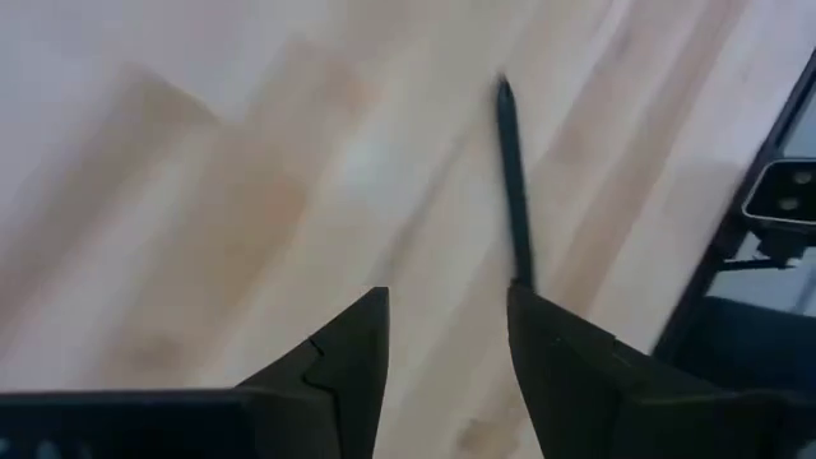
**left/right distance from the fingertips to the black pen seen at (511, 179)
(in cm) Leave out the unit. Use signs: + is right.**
4.1

